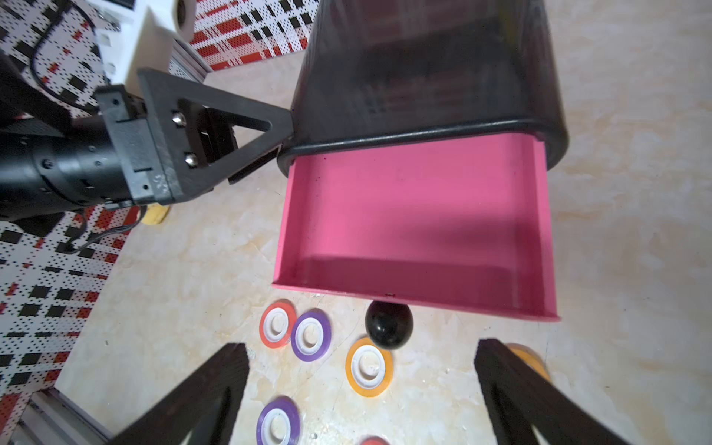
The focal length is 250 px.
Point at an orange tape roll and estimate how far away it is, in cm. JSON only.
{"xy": [367, 383], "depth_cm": 28.0}
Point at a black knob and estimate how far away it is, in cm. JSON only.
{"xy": [389, 317], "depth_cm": 15.3}
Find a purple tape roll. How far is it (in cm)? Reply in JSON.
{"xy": [315, 319], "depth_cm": 32.2}
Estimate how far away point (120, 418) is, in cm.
38.3
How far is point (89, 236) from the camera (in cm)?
51.8
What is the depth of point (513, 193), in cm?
16.4
